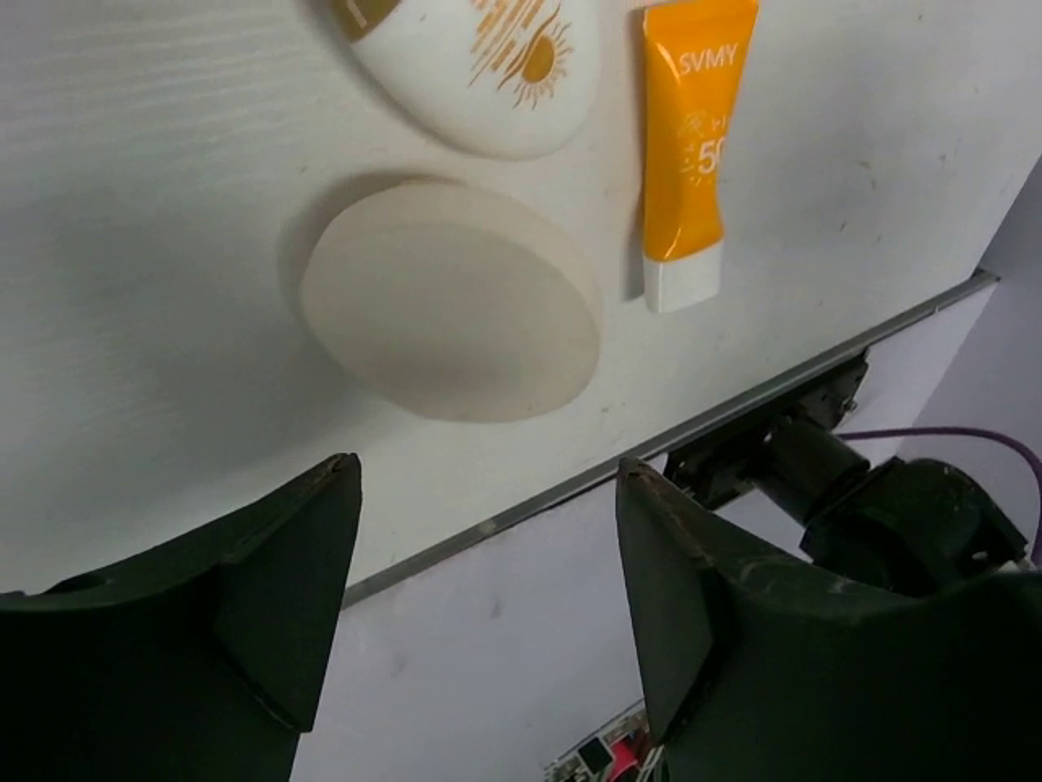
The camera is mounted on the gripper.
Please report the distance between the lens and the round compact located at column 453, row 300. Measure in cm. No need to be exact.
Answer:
17 cm
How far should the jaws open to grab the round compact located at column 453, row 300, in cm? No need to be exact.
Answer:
9 cm
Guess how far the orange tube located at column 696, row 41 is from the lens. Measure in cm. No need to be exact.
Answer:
20 cm
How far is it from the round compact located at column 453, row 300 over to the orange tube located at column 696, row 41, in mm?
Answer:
120 mm
